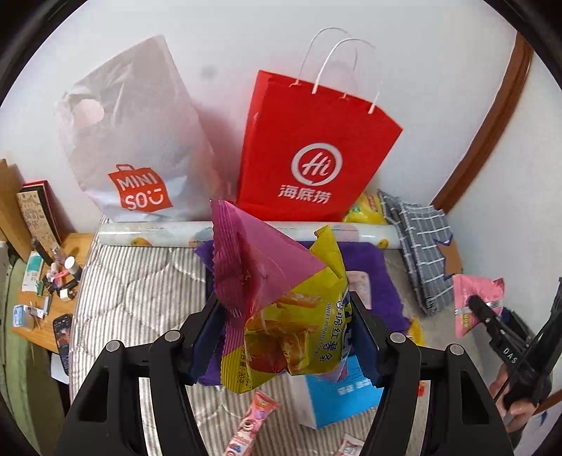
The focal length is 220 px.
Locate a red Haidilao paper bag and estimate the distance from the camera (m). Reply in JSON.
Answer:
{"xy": [313, 147], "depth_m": 0.309}

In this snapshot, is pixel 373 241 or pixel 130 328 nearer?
pixel 130 328

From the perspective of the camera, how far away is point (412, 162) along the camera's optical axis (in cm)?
51.3

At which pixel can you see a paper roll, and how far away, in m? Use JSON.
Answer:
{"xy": [148, 237], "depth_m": 0.300}

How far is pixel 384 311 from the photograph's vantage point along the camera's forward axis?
0.361 m

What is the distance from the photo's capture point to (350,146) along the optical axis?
0.311 meters

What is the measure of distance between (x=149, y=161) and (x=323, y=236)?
0.244 m

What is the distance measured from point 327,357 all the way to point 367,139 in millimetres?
319

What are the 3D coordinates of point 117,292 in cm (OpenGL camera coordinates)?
(-26.5, -8.5, -25.9)

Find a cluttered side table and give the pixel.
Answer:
(46,281)

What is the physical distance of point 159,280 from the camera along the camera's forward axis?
0.984ft

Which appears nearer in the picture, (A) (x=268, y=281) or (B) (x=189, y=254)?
(A) (x=268, y=281)

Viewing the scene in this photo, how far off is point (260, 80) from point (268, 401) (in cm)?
45.8

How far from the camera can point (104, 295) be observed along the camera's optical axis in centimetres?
24.7

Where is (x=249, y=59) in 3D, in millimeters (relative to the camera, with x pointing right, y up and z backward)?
(-61, 308, -271)

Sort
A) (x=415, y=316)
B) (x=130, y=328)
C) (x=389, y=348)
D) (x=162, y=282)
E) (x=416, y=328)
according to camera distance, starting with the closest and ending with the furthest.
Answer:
(x=389, y=348) → (x=130, y=328) → (x=162, y=282) → (x=416, y=328) → (x=415, y=316)

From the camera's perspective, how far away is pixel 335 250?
10.6 cm

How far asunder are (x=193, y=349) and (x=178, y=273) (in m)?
0.289

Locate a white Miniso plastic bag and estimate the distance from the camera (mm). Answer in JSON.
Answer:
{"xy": [134, 140], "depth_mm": 187}

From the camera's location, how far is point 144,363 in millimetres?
58

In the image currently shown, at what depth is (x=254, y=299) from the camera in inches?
3.63
